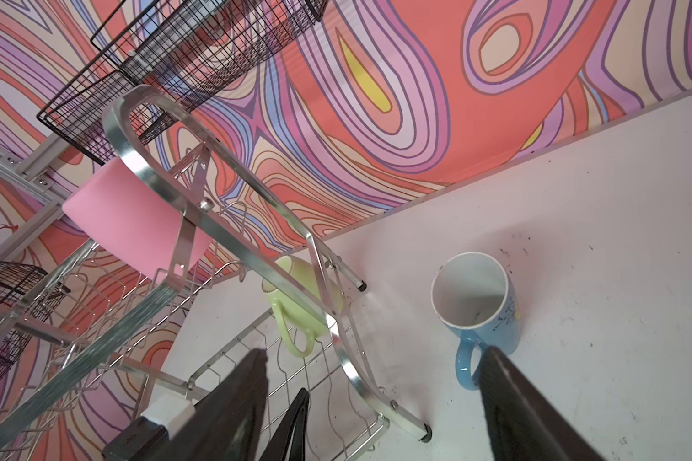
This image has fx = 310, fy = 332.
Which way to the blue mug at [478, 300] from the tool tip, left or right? right
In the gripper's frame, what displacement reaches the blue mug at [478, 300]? right 14.1 cm; down 19.8 cm; forward 21.8 cm
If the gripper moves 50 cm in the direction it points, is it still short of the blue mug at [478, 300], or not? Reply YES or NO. NO
